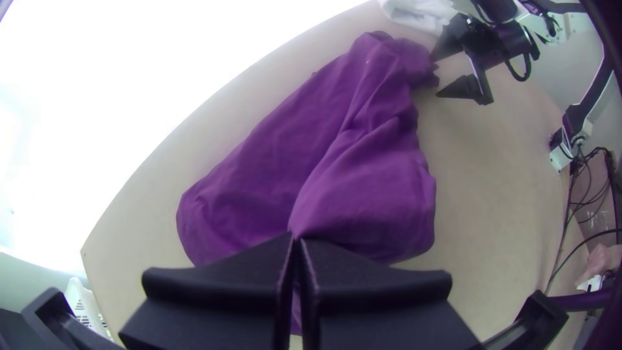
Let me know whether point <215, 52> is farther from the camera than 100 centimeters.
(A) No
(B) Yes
A
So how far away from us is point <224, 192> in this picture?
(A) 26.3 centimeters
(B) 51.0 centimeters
A
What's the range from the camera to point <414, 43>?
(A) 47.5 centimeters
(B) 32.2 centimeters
B
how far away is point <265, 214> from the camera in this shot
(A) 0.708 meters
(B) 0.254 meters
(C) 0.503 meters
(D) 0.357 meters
B
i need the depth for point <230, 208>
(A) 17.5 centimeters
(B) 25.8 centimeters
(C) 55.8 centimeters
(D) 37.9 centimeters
B
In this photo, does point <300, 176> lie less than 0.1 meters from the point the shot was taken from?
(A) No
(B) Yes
A
